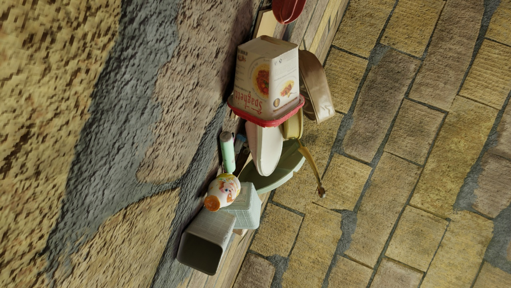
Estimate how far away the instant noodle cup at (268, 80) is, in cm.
63.2
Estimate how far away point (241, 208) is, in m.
0.91
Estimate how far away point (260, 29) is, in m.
0.73
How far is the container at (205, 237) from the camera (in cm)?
78.8
